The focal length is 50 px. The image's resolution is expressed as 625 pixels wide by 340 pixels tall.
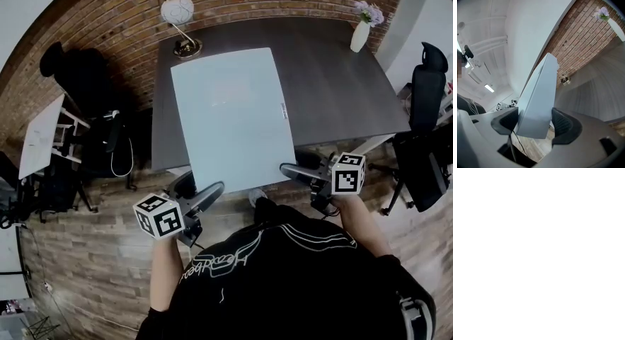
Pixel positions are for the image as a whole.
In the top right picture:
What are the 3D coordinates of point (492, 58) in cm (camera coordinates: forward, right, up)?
(138.9, -203.9, 112.7)

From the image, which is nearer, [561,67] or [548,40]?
[548,40]

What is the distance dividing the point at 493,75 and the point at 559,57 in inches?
127.92

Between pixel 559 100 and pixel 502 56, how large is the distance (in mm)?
2737

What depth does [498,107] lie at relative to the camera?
0.231m

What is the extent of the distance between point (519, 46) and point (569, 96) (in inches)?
57.35

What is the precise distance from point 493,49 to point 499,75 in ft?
5.589

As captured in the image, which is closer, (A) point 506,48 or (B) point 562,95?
(B) point 562,95

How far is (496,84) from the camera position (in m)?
2.736

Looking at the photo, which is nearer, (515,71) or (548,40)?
(548,40)

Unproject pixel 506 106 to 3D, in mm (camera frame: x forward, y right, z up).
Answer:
(276, -231, -156)

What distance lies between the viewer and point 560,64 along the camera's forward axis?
874 mm

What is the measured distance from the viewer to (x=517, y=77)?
1.995 metres

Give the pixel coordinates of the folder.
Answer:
[538, 98]

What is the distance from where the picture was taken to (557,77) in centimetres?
106.5

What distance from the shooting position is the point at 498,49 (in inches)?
51.35

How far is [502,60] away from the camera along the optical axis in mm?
1855

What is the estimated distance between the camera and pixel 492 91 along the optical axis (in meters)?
2.494
